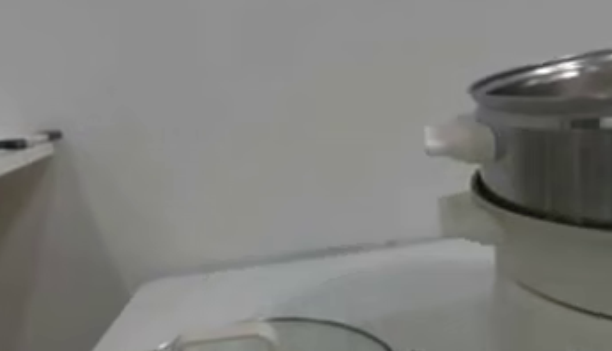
farther from lens, the point at (297, 309) or the point at (215, 84) ... The point at (215, 84).
the point at (59, 319) vs the point at (302, 348) depth delta ... 27 cm.
range to the point at (474, 293) ... 60 cm.
the point at (534, 68) depth ... 51 cm.
